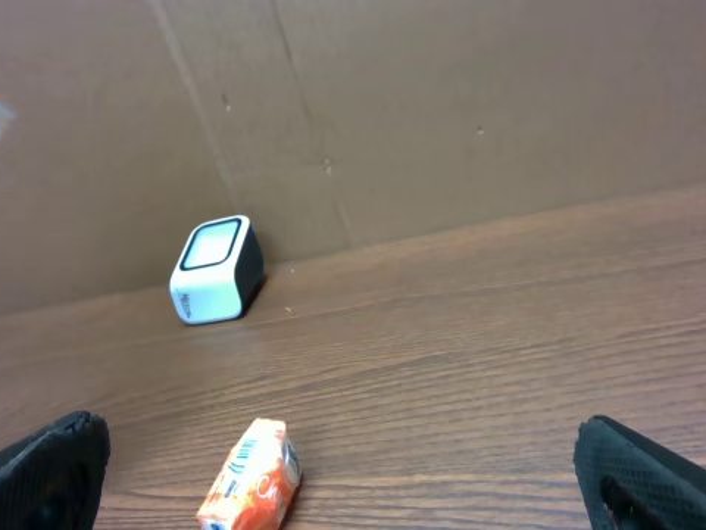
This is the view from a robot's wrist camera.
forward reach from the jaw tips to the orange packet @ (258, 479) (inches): 5.1
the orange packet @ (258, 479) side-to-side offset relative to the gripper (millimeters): 55 to the left
